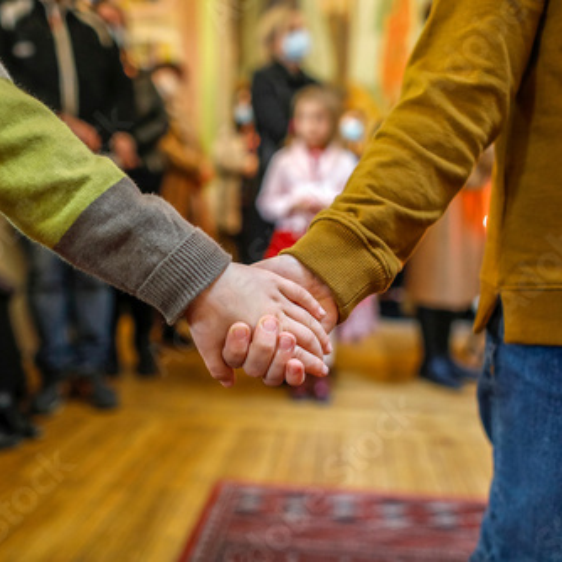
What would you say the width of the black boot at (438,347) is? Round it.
0.1 m
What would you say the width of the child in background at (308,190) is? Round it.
0.3 m
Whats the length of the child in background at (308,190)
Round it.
1.1 m
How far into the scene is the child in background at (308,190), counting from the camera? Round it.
2.8 m
